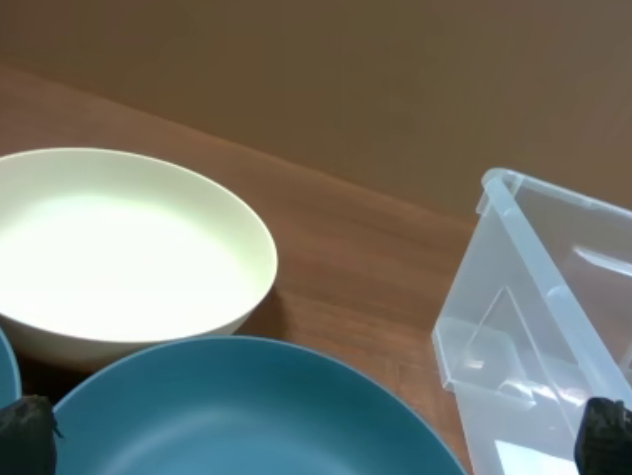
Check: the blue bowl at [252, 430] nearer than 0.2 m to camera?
no
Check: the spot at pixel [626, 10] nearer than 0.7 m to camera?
yes
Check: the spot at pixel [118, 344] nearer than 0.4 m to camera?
yes
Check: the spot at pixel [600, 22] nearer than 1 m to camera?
yes
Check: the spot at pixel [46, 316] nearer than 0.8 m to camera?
yes
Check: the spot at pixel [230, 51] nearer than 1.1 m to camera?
yes
